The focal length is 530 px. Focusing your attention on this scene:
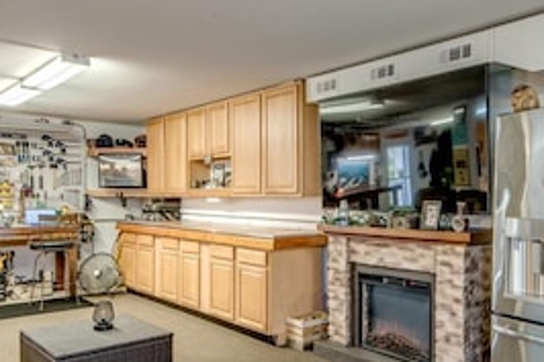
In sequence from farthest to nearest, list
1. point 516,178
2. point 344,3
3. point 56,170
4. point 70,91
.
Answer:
point 56,170, point 70,91, point 344,3, point 516,178

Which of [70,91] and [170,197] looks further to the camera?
[170,197]

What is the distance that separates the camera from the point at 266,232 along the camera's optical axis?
18.0 feet

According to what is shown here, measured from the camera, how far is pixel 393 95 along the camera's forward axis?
13.2 feet

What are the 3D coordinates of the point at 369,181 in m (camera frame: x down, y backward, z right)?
(0.01, -4.26, 0.82)

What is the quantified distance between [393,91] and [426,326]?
1776mm

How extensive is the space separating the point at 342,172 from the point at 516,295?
2092 mm

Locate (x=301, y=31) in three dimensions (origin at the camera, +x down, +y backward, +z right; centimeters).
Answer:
(-101, -375, 24)

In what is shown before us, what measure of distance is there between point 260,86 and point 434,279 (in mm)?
2876

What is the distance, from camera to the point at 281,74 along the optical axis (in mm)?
5044

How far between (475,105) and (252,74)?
7.40 feet

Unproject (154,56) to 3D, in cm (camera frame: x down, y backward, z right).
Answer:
(-97, -446, -89)

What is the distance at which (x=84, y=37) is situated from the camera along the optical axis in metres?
4.05

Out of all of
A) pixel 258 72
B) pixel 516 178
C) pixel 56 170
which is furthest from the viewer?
pixel 56 170

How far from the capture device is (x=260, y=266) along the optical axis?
4.75m

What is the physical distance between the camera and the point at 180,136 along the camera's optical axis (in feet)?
23.0

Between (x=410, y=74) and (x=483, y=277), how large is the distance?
1653 mm

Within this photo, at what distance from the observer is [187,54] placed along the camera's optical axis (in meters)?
4.37

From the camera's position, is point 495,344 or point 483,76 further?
point 483,76

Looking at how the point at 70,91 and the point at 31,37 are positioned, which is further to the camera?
the point at 70,91

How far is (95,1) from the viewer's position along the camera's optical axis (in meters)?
3.33

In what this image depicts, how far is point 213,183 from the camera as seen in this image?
664 cm

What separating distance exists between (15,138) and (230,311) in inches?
167
